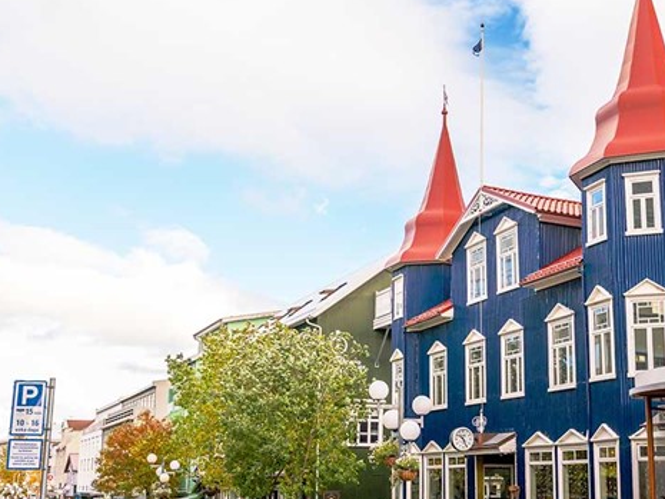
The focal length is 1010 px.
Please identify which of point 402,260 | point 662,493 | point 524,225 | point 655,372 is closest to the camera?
point 655,372

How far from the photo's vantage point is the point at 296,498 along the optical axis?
32.8 metres

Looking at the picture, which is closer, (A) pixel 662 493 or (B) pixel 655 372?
(B) pixel 655 372

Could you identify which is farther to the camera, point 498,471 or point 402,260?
point 402,260

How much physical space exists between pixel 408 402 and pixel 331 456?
4.20m

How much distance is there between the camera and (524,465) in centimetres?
2711

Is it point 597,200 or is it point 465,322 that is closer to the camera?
point 597,200

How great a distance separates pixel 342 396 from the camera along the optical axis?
32.7 meters

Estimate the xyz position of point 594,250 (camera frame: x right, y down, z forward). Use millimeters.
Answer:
(6476, 30, 24527)

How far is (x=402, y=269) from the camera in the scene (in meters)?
35.8

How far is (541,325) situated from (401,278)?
936 centimetres

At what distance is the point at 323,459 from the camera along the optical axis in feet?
103

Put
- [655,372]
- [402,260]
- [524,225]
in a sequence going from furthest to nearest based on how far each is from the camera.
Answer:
[402,260], [524,225], [655,372]

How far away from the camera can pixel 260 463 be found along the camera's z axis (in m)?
31.7

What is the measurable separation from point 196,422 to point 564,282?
67.4ft

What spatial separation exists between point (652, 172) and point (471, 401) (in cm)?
1014

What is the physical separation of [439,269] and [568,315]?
978 centimetres

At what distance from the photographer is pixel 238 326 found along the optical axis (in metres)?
63.5

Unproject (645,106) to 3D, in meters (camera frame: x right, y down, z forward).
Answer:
(7.75, -3.56, 24.41)

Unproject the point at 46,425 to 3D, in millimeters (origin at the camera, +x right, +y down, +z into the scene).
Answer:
(-4974, 3109, 18649)

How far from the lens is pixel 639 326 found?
23074 mm

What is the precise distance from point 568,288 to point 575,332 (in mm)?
1356

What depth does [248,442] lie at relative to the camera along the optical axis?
31.6 metres
